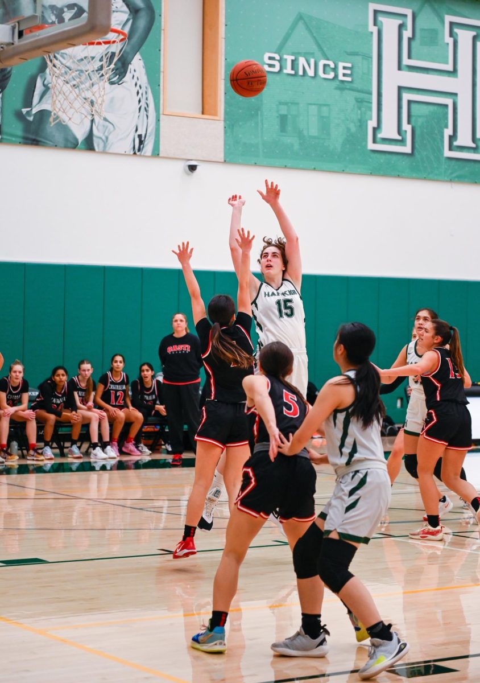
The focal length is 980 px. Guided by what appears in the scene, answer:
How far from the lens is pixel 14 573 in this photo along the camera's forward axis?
250 inches

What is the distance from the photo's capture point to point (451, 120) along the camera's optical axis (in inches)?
734

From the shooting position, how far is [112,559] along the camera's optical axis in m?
6.87

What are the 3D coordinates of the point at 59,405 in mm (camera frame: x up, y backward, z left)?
(-910, -14008, 2568)

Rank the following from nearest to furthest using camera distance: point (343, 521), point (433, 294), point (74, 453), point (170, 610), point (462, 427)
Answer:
point (343, 521) < point (170, 610) < point (462, 427) < point (74, 453) < point (433, 294)

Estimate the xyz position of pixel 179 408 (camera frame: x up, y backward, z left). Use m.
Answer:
(-0.90, -13.14, 0.81)

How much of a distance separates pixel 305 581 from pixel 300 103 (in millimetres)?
13751

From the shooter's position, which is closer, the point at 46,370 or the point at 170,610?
the point at 170,610

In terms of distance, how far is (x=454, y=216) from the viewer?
18859 millimetres

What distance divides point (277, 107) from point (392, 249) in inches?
134

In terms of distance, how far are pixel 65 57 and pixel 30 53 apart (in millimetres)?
8531

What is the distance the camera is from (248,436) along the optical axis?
6.80 metres

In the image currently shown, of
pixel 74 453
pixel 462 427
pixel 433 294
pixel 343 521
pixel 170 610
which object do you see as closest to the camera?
pixel 343 521

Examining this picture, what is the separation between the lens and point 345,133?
58.0 feet

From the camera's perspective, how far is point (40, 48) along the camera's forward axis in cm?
618

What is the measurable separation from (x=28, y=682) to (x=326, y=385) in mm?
1807

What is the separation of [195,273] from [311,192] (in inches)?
111

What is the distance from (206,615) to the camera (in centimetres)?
536

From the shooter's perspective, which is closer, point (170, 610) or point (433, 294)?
point (170, 610)

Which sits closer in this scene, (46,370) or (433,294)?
(46,370)

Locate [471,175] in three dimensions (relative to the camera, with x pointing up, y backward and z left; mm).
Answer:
(3201, -18953, -4460)

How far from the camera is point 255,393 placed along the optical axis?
473cm

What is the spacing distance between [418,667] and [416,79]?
605 inches
